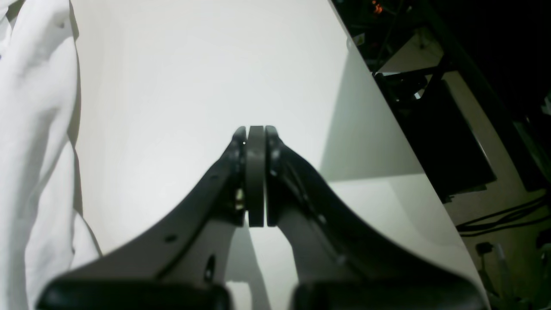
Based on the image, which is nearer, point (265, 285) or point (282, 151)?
point (282, 151)

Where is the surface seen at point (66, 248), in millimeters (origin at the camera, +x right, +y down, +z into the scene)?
(-137, 61, 154)

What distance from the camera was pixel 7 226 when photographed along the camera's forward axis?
0.483ft

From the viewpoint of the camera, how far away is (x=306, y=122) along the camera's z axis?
10.69 inches

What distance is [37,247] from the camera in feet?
0.487

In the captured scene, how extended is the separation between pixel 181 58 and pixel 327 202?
239mm

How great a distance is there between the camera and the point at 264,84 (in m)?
0.273

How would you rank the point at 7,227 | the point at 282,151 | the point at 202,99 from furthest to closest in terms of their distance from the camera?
the point at 202,99 > the point at 7,227 > the point at 282,151

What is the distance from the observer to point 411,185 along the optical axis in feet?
0.950

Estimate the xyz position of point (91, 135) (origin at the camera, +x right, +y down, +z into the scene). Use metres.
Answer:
(-0.147, -0.016, 0.187)

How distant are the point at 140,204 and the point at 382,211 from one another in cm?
23.4

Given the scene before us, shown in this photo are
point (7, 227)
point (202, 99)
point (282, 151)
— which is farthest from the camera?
point (202, 99)

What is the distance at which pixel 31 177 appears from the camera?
0.160 meters

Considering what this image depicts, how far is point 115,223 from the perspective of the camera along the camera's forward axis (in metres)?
0.169

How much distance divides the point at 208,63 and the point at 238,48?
0.046 meters

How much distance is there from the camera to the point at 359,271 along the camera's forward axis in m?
0.049

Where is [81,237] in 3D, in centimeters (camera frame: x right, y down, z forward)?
(-13.1, 5.6, 15.8)

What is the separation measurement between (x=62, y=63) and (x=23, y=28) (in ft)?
0.115

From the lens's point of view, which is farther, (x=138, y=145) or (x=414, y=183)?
(x=414, y=183)

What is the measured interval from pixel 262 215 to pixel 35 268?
15.9 centimetres

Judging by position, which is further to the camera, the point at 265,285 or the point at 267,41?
the point at 267,41

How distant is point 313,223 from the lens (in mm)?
66

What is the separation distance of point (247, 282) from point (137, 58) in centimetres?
22.8
